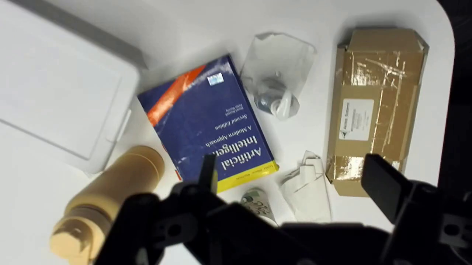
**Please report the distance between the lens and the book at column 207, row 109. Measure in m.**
I'd estimate 0.494 metres.

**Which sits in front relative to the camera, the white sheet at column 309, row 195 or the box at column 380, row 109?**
The box.

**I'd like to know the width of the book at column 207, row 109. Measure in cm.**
About 18.4 centimetres across.

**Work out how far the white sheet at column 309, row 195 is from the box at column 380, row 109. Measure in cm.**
Best guess: 23.5 centimetres.

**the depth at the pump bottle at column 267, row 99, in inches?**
Close to 18.6 inches.

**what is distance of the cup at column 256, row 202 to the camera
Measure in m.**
Maybe 0.532 metres.

